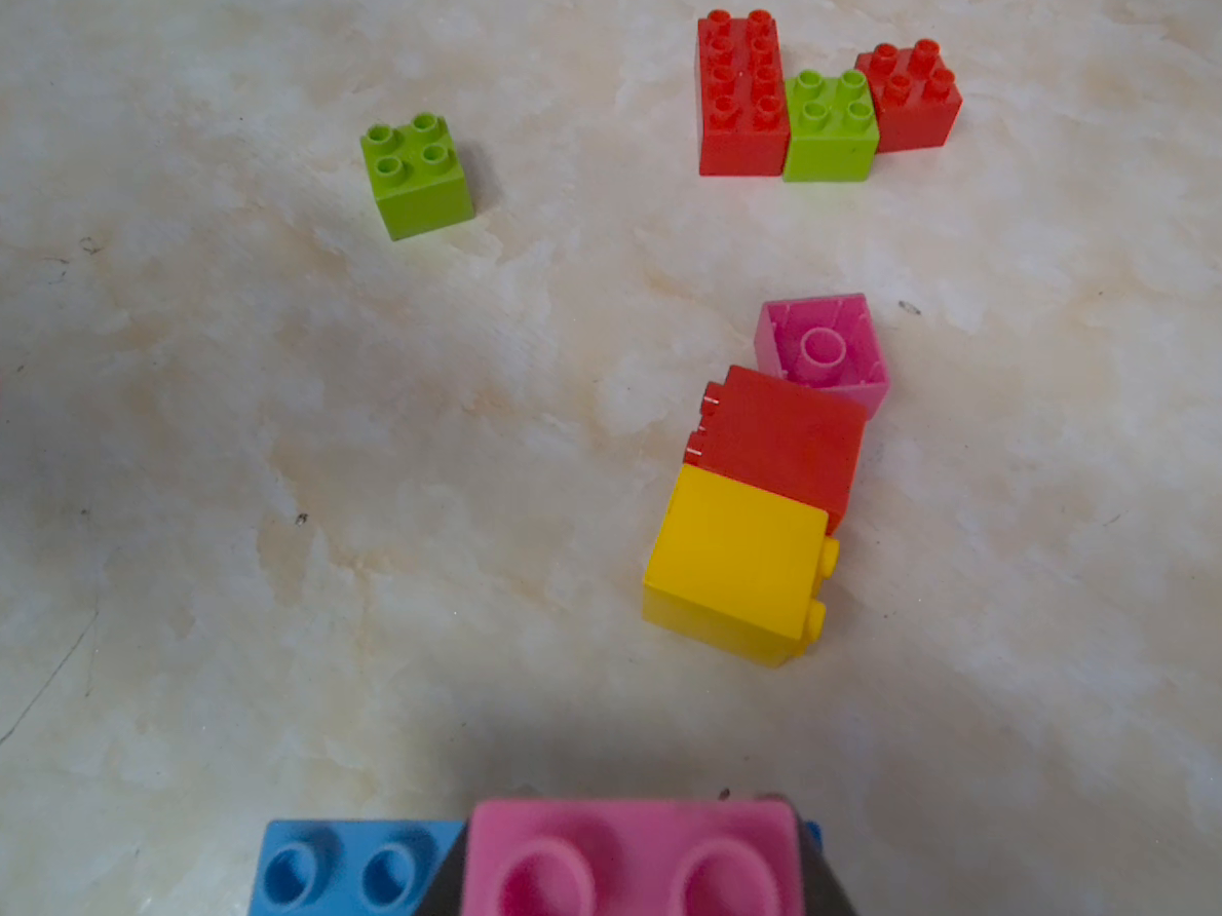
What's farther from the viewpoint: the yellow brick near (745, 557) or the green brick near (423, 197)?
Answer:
The green brick is further away.
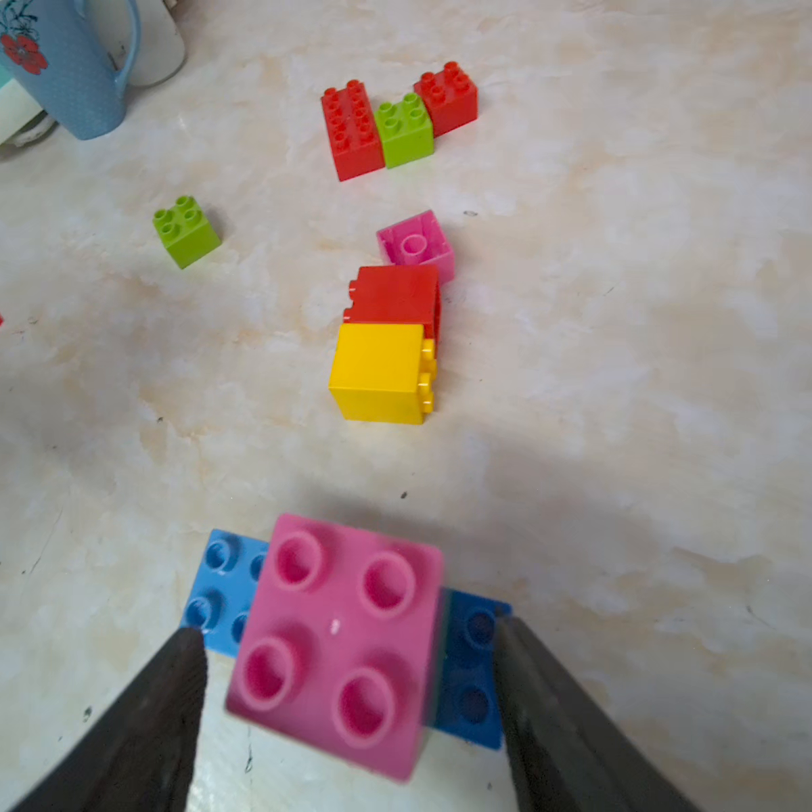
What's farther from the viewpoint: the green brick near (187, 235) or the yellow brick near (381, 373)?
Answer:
The green brick is further away.
